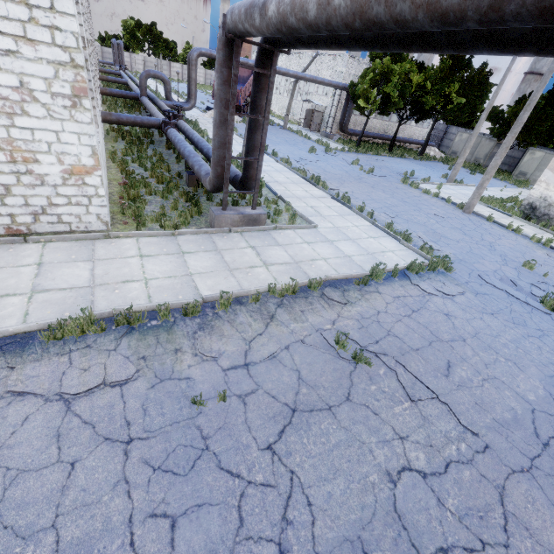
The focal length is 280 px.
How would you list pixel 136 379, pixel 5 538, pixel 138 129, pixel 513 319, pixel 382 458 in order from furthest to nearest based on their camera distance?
pixel 138 129 > pixel 513 319 > pixel 136 379 > pixel 382 458 > pixel 5 538

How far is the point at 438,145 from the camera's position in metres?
43.8

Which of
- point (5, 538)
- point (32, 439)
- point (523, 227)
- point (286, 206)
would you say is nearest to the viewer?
point (5, 538)

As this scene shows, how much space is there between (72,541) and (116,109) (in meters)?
26.0

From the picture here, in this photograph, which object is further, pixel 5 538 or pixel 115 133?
pixel 115 133

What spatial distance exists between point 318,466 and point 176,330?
10.7 feet

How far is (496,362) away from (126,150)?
16.7 meters

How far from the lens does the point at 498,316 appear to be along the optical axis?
7.75 metres

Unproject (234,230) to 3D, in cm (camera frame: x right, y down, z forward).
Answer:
(-134, -148, 894)

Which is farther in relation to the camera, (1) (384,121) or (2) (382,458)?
(1) (384,121)

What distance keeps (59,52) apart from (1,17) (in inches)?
32.3

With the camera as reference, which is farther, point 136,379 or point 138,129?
point 138,129

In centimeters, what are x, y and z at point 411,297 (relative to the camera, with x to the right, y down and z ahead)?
(373, 56, 775)

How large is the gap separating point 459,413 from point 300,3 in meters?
6.88

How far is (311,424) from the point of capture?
4.28 meters

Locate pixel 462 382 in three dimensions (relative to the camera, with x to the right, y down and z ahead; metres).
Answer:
(3.66, 2.09, 5.52)

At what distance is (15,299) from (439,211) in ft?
58.3

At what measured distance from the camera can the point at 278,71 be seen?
83.6 feet

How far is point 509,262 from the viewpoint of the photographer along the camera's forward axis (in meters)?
11.2

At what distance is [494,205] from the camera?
18410 mm

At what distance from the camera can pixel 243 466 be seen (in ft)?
12.0

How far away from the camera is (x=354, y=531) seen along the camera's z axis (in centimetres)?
331

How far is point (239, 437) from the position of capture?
12.9 feet
